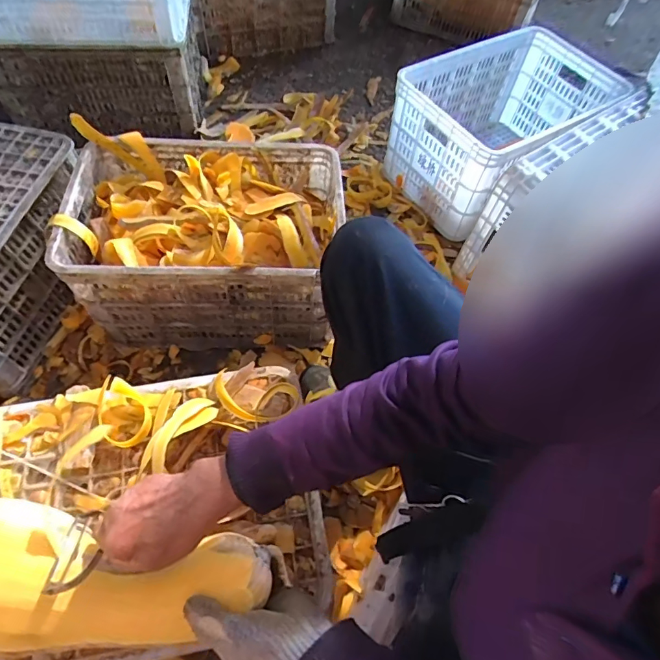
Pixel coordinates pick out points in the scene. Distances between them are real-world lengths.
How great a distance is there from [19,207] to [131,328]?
0.30m

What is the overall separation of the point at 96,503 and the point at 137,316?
420 millimetres

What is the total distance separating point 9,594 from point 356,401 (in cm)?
38.6

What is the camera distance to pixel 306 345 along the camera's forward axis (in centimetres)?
103.3

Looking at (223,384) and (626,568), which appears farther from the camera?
(223,384)

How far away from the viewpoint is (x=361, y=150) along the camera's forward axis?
141.4cm

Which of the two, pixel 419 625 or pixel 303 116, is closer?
pixel 419 625

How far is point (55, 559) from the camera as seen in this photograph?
1.530 feet

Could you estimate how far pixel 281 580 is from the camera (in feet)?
1.68

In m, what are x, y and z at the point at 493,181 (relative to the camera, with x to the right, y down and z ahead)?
(0.381, -0.345, 1.058)

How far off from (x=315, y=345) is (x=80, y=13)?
94.5 centimetres

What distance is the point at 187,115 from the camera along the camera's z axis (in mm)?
1295

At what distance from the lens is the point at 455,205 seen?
3.802ft

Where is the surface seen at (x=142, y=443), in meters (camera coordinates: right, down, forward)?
(-0.264, 0.160, 0.642)

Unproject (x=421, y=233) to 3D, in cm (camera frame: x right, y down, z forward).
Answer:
(24.7, -26.1, 123.3)

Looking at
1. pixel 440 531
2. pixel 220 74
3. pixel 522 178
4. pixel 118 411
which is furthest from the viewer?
pixel 220 74

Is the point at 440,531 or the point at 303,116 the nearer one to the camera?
the point at 440,531

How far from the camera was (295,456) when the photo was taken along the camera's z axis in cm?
40.6

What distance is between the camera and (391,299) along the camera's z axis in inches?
21.15

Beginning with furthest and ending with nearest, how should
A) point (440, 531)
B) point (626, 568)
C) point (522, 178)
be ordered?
point (522, 178) → point (440, 531) → point (626, 568)

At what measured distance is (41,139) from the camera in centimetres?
95.8

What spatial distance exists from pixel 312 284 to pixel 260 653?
1.866 ft

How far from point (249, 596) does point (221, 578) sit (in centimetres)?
3.4
